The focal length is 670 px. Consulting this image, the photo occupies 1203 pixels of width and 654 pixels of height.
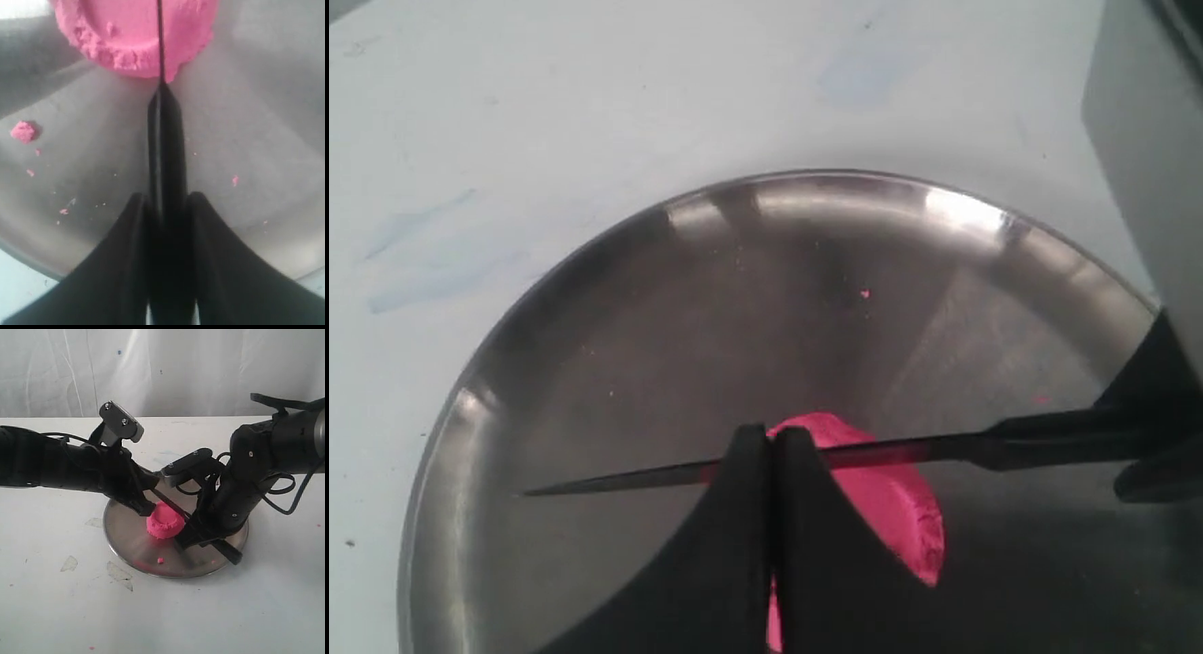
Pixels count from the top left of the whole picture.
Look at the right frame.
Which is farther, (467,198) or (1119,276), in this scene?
(467,198)

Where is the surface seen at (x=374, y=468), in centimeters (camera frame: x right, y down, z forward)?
(-13.5, 6.0, 23.6)

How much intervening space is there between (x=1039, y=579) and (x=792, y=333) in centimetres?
11.2

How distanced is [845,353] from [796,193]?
7.6 cm

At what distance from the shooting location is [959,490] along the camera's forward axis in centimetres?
21.9

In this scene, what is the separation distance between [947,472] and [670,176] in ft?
0.584

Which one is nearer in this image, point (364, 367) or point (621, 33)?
point (364, 367)

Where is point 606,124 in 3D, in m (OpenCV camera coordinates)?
(-0.080, -0.087, 0.339)

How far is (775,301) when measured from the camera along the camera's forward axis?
0.260 metres

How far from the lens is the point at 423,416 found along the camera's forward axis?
0.246 metres

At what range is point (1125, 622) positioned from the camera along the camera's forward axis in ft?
0.636

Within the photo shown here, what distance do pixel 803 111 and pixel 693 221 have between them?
9.8 centimetres

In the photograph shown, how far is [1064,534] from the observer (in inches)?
8.20

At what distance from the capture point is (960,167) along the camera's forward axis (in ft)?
0.998

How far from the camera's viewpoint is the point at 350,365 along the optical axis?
0.261 meters

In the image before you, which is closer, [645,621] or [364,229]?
[645,621]

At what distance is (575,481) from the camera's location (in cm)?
22.5

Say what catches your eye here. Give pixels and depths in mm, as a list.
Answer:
- steel plate (535,395): 241 mm
